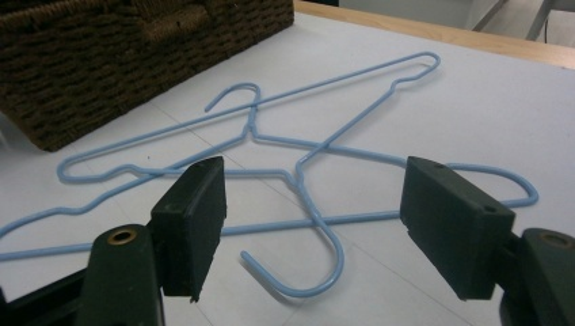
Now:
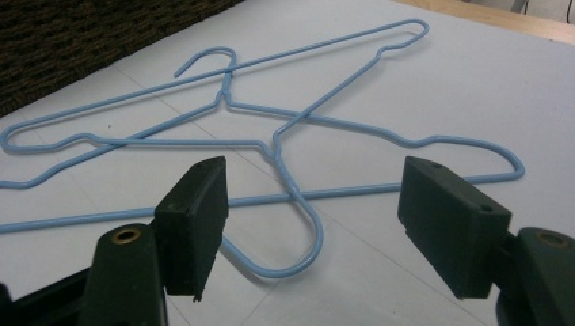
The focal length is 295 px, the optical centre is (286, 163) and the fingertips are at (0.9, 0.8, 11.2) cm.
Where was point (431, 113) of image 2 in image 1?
[445, 141]
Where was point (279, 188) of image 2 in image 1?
[302, 214]
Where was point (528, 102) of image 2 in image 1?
[540, 129]
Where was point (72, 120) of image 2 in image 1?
[116, 152]
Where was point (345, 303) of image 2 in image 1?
[365, 322]
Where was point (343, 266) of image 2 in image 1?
[363, 288]
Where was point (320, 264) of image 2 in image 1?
[342, 285]
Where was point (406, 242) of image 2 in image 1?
[423, 265]
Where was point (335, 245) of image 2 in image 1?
[356, 267]
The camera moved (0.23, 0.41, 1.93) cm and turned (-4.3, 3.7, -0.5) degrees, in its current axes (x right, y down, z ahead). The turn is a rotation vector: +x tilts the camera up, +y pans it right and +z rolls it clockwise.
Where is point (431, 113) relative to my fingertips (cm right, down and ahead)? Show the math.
In image 1: (445, 141)
Lens distortion: small
With the camera's turn undone = (445, 141) rotated by (4.3, -3.7, 0.5) degrees = (423, 121)
Parallax in x = 423 - 431 = -8 px, too small to triangulate
Estimated depth ≈ 23.1 cm
Right of the camera ≈ 11.5 cm
Down from the camera ≈ -4.0 cm
From the fingertips = (right, down, depth) - fingertips = (11.5, -4.0, 23.1) - (0.9, 0.8, 11.2) = (10.6, -4.8, 11.9) cm
Between the fingers? no
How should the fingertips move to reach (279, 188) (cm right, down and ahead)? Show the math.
In image 1: (302, 214)
Lens distortion: small
With the camera's turn undone = (302, 214) rotated by (4.3, -3.7, 0.5) degrees = (283, 191)
Parallax in x = 283 - 279 = 4 px, too small to triangulate
Estimated depth ≈ 19.4 cm
Right of the camera = (x - centre x) · depth / focal length = (279 - 286) · 19.4 / 295 = -0.5 cm
Down from the camera = (y - centre y) · depth / focal length = (188 - 163) · 19.4 / 295 = 1.6 cm
From the fingertips = (right, down, depth) - fingertips = (-0.5, 1.6, 19.4) - (0.9, 0.8, 11.2) = (-1.4, 0.8, 8.2) cm
Between the fingers? no
